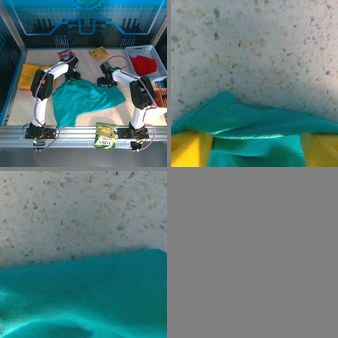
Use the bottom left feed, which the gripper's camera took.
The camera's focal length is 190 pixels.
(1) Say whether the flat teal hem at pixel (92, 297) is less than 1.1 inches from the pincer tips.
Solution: Yes
